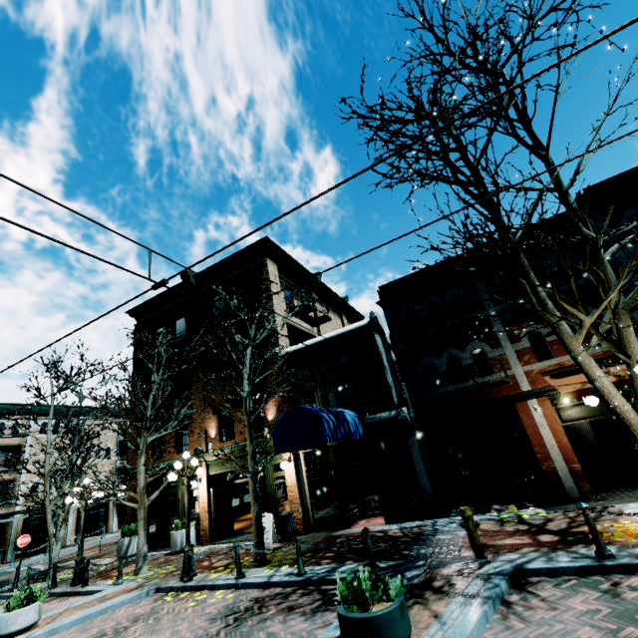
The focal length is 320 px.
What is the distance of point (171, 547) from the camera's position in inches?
552

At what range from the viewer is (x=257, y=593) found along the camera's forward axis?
7.91 meters

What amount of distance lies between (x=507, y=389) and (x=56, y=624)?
15.2 m

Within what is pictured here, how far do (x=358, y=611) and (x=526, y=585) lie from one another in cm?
334

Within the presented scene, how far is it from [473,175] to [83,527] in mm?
18749

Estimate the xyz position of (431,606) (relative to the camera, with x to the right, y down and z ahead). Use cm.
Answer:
(190, 487, 540)

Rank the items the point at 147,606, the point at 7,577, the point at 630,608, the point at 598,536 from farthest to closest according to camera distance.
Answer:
the point at 7,577
the point at 147,606
the point at 598,536
the point at 630,608

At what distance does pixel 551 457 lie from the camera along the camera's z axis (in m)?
10.7

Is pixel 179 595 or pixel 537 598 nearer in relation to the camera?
pixel 537 598

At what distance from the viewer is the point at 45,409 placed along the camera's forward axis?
29766mm

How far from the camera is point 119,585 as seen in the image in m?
10.8

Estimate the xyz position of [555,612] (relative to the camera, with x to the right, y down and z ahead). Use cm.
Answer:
(353, 437, 475)

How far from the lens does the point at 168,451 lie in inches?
674

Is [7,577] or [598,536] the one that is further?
[7,577]

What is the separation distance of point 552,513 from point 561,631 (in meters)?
5.80

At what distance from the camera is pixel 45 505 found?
14.5 meters

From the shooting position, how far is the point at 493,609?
200 inches

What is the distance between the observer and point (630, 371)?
7.17 meters

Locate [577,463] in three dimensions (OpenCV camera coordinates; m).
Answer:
(8.47, 4.72, 10.45)

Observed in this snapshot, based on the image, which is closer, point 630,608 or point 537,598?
point 630,608

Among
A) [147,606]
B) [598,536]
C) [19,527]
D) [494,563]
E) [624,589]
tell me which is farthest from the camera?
[19,527]

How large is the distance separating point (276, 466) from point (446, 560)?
78.7 ft

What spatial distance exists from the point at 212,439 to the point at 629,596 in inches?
596
